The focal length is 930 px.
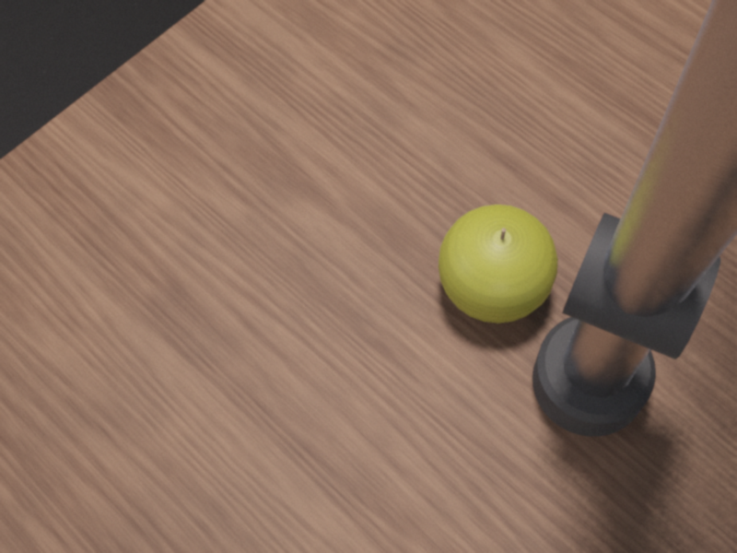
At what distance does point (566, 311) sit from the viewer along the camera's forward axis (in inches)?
17.36

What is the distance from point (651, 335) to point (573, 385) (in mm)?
117

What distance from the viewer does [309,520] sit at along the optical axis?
544 millimetres

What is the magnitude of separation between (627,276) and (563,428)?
196mm

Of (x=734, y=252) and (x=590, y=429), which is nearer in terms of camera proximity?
(x=590, y=429)

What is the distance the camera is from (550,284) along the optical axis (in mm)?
556

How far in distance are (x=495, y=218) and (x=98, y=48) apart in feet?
3.62

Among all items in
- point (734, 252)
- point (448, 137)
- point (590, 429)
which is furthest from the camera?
point (448, 137)

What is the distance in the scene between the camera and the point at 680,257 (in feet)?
1.10

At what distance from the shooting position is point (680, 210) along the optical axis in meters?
0.30

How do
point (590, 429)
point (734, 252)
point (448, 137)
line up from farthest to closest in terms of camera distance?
point (448, 137)
point (734, 252)
point (590, 429)

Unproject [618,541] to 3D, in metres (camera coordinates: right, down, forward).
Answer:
(0.143, 0.152, 0.532)

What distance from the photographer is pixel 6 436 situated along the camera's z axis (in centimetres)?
57.4

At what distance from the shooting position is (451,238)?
21.96 inches

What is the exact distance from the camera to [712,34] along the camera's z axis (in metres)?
0.22

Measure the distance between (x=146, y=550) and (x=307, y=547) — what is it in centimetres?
9.4

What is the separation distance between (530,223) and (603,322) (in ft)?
0.43

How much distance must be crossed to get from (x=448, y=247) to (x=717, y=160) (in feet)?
1.00

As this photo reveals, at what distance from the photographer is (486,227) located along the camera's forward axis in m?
0.55

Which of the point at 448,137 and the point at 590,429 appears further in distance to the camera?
the point at 448,137

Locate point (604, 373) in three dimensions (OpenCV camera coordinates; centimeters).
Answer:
(12.7, 5.2, 49.8)

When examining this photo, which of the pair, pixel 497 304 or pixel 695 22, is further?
pixel 695 22

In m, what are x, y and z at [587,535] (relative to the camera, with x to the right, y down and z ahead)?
(0.126, 0.148, 0.534)
